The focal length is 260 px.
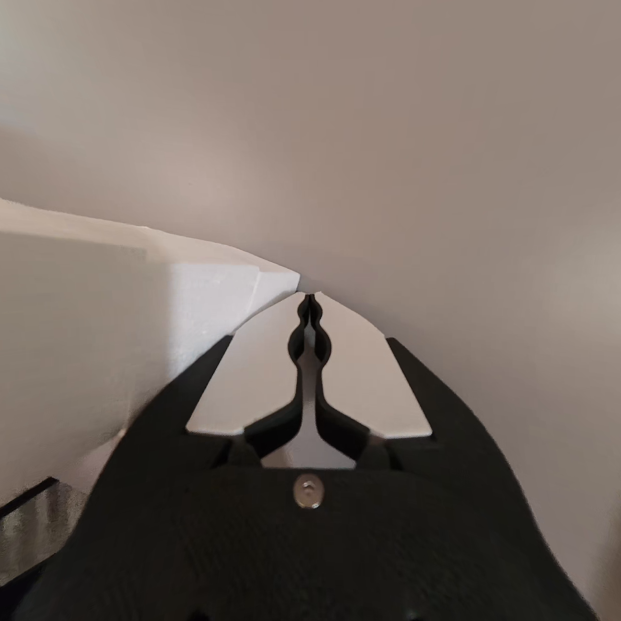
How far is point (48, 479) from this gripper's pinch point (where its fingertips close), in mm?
1191

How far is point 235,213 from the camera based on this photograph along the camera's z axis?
159mm

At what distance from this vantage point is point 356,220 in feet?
0.463

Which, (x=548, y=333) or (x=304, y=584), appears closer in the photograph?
(x=304, y=584)

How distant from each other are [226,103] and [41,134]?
0.154 metres

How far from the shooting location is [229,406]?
0.071m

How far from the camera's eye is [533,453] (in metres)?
0.134

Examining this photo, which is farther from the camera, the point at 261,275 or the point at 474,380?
the point at 474,380

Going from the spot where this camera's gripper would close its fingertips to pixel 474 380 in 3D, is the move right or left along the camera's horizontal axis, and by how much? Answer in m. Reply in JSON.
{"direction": "right", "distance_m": 0.086}

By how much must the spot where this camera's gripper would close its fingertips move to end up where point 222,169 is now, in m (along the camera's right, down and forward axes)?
(-0.053, -0.078, 0.012)

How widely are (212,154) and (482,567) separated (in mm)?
198

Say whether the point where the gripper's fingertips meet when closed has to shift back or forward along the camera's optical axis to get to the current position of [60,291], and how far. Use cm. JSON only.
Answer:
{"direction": "back", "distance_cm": 10.1}

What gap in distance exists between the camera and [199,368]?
0.082 metres

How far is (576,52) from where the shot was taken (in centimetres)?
10.8

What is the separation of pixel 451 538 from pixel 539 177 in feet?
0.477

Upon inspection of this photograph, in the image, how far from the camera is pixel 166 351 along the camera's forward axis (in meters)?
0.074

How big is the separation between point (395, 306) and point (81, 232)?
0.427ft

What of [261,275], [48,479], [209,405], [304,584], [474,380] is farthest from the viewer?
[48,479]

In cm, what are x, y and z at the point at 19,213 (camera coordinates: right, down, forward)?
(-5.2, -1.7, 4.6)

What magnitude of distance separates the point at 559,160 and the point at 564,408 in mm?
115

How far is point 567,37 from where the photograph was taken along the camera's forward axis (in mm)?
108

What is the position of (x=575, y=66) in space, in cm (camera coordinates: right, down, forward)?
(11.0, -10.1, 10.8)

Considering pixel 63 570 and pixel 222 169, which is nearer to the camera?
pixel 63 570

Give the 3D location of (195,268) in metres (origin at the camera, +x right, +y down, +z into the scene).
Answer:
(-0.032, -0.012, 0.073)

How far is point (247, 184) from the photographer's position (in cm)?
15.5

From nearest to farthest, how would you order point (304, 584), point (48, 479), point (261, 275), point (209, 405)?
1. point (304, 584)
2. point (209, 405)
3. point (261, 275)
4. point (48, 479)

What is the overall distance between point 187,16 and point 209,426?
219 mm
